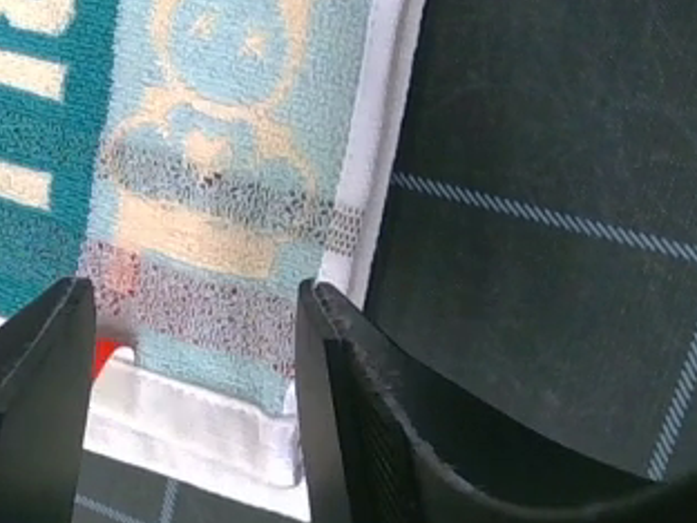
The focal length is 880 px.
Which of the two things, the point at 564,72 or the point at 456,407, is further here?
the point at 564,72

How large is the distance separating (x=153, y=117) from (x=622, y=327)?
0.358 feet

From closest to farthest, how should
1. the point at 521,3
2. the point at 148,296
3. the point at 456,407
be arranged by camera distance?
the point at 456,407 < the point at 521,3 < the point at 148,296

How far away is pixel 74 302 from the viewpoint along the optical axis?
12.4cm

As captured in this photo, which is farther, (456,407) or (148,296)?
(148,296)

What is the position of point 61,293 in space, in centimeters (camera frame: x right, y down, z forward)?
(-4.3, 0.5, 12.8)

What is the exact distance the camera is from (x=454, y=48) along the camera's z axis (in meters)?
0.185

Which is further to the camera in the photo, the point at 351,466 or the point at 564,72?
the point at 564,72

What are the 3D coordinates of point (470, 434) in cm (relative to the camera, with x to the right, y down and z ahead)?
(1.1, 1.7, 8.9)

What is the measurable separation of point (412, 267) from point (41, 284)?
0.092 m

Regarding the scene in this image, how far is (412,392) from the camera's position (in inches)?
3.91

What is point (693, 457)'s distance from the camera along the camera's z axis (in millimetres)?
192

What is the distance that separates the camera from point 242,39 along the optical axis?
7.25 inches

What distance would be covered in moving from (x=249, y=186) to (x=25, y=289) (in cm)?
6.8

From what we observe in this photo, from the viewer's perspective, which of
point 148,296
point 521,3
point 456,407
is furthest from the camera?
point 148,296

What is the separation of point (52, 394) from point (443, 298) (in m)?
0.108

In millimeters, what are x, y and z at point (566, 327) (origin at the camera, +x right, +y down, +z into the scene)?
(44, 13, 192)

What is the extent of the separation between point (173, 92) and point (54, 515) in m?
0.106

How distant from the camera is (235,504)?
224 mm

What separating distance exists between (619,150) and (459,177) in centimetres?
3.2

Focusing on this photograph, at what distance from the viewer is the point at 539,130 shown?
184 mm

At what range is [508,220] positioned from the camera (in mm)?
190

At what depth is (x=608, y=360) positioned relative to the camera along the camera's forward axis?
7.55 inches
